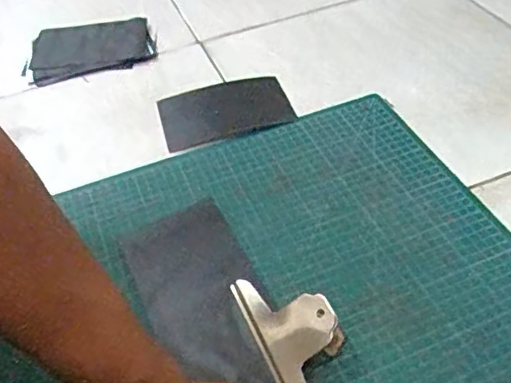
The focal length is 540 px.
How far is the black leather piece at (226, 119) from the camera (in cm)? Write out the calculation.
Edge pixels: (162, 127), (285, 94)
Physical size ~ 15.8 cm
Size in pixels = sqrt((285 - 162)**2 + (127 - 94)**2) = 127 px
Distance from the camera = focal length * physical size / size in pixels = 540 * 15.8 / 127 = 67.2 cm
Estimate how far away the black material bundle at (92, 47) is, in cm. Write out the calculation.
Edge pixels: (28, 68), (154, 40)
Physical size ~ 18.6 cm
Size in pixels = sqrt((154 - 28)**2 + (68 - 40)**2) = 129 px
Distance from the camera = focal length * physical size / size in pixels = 540 * 18.6 / 129 = 77.9 cm
